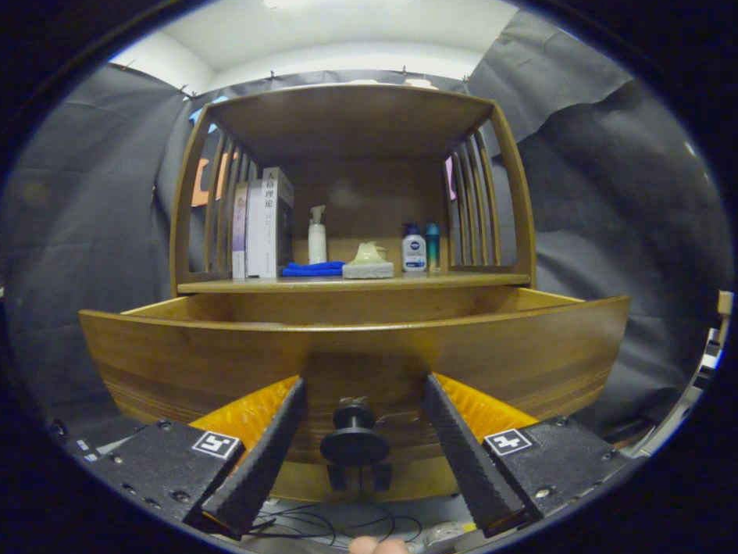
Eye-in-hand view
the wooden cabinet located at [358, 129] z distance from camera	480 mm
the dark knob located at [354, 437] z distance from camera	92 mm
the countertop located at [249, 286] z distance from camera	307 mm
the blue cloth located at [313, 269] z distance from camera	514 mm
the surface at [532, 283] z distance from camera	325 mm
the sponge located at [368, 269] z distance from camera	347 mm
